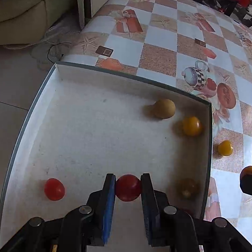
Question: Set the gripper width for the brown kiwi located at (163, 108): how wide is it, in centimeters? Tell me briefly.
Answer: Edge to edge, the brown kiwi located at (163, 108) spans 2.8 centimeters.

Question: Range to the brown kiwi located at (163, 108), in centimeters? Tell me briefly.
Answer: The camera is separated from the brown kiwi located at (163, 108) by 19.2 centimeters.

